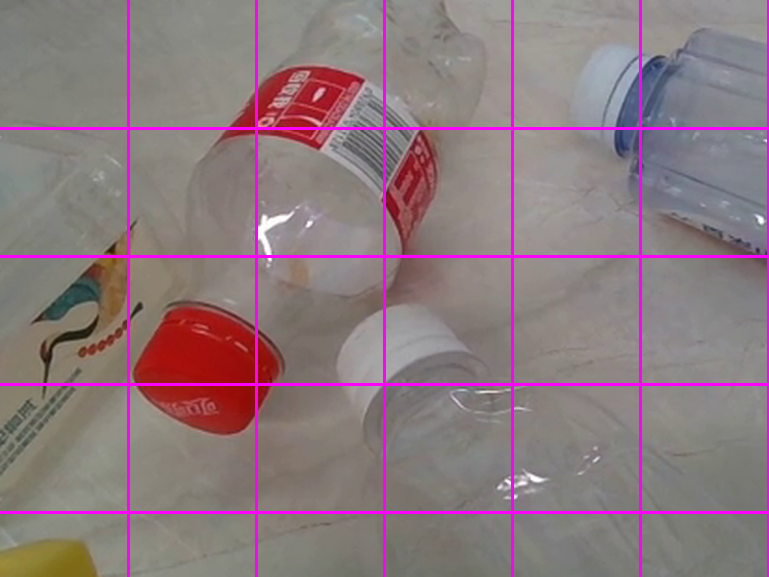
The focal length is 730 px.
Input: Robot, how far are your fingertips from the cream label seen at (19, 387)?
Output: about 13.5 cm
